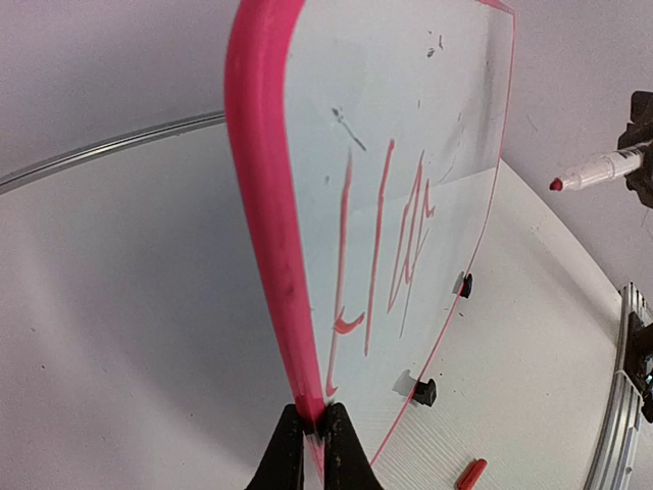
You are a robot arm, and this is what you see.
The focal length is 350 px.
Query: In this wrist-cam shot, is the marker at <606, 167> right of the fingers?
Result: Yes
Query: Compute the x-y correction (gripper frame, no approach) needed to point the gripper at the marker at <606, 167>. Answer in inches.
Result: Right: 4 in and up: 3 in
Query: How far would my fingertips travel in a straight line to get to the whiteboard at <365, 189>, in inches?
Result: About 3 in
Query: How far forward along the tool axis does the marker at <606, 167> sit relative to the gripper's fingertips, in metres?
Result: About 0.03 m
